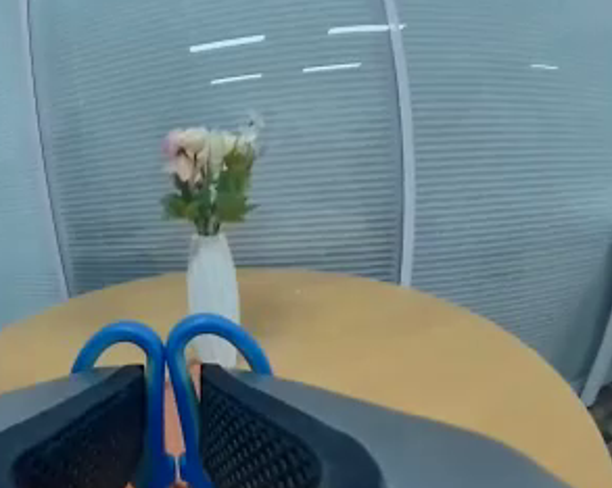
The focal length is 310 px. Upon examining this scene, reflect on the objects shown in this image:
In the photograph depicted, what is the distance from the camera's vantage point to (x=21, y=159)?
72.3 cm

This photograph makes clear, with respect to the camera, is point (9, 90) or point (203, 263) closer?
point (203, 263)

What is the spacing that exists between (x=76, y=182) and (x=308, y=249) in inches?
29.66

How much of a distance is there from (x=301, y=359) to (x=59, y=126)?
0.947m

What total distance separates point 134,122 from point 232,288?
656mm

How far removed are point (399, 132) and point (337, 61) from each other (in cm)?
25.5

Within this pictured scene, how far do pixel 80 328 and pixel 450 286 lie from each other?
1033 mm

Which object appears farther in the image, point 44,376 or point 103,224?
point 103,224

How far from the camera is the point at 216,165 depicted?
0.356 m

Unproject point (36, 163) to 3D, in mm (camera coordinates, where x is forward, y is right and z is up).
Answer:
(737, -846, 258)

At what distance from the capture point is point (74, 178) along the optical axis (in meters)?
0.784

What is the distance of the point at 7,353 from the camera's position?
38.9 cm

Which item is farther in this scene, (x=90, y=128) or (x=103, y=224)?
(x=103, y=224)

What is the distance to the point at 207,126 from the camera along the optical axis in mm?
806

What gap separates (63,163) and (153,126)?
1.116ft

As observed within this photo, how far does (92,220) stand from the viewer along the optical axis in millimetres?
834

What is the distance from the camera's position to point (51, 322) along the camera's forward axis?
52.5 cm

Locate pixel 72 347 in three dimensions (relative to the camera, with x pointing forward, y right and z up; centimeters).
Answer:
(45.4, -40.3, -20.6)

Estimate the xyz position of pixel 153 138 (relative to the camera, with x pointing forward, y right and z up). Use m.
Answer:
(0.792, -0.417, 0.305)

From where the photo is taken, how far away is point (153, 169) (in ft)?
2.689

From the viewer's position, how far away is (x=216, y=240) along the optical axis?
0.406m
